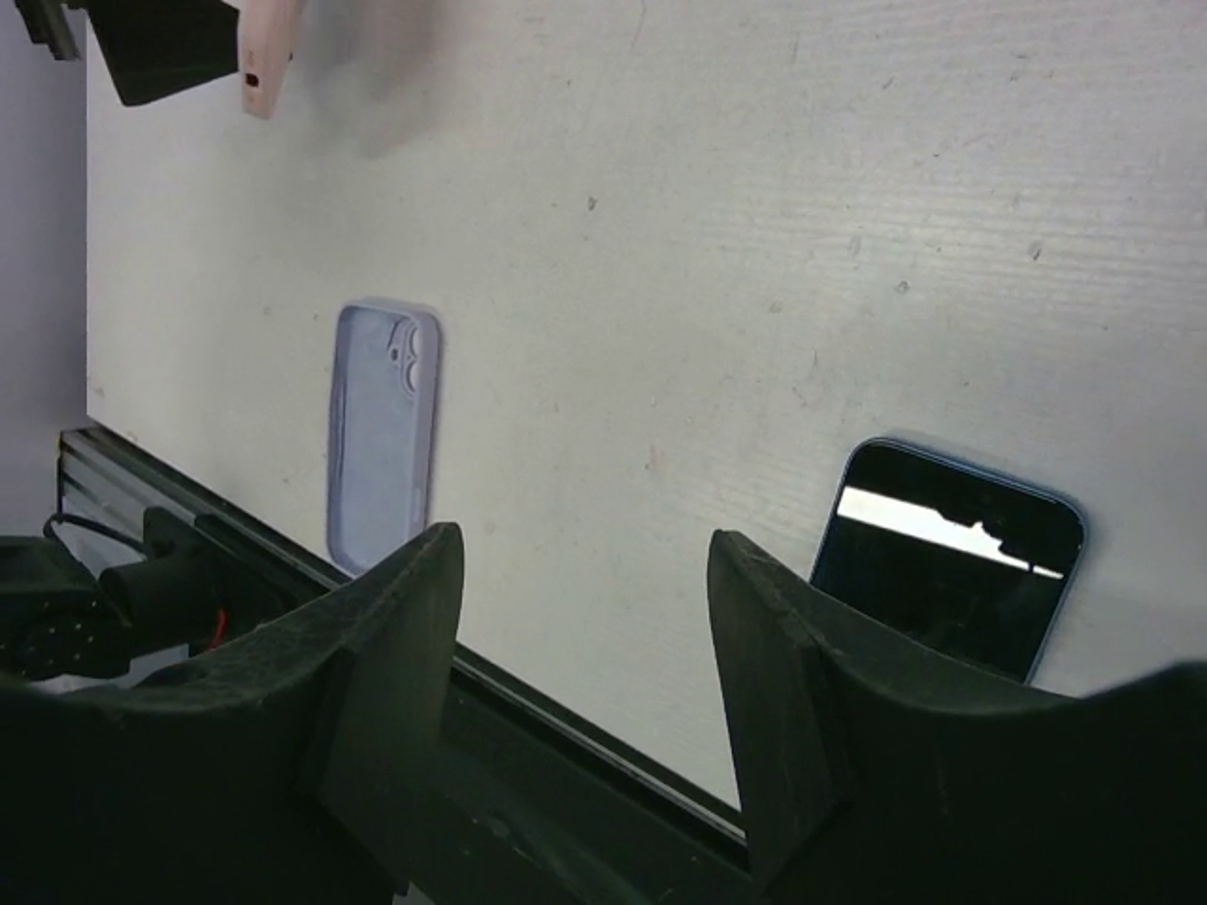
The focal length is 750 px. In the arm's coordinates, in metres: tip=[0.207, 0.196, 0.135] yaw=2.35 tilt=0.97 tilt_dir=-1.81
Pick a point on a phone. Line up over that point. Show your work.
Phone: pixel (957, 555)
Spot straight below the gripper: (826, 477)
Error right in the picture ~ 0.044 m
Error up in the picture ~ -0.020 m
Picture right, in the arm's axes = (cos(yaw), sin(yaw)) = (cos(2.35), sin(2.35)) = (-0.703, 0.711)
Picture up, in the arm's axes = (-sin(yaw), cos(yaw)) = (-0.711, -0.703)
Move = error right * picture right + error up * picture up = 0.044 * (-0.703, 0.711) + (-0.020) * (-0.711, -0.703) = (-0.017, 0.045) m
Goal = tip + move = (0.207, 0.196) + (-0.017, 0.045) = (0.190, 0.241) m
Length of the move = sqrt((-0.017)**2 + 0.045**2) = 0.048 m
Lined up to begin with (within 0.02 m)? 0.048 >= 0.02, so no
